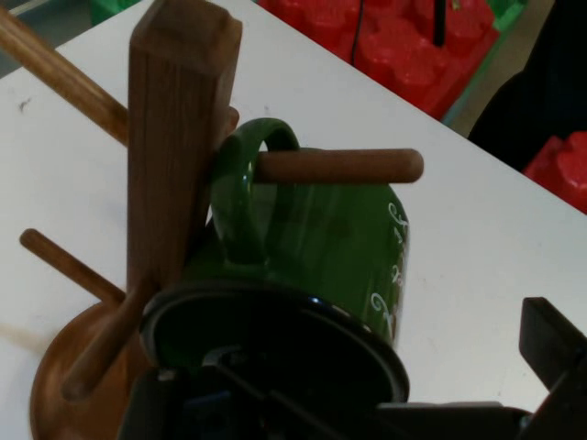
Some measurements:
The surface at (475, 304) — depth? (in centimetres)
50.5 cm.
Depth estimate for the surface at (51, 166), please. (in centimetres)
48.7 cm.
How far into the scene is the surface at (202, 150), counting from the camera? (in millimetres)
156 mm.
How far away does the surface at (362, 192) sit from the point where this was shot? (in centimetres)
19.5 cm.
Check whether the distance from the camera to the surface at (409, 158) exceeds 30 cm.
No.
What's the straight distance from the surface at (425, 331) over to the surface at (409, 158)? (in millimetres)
357 mm.
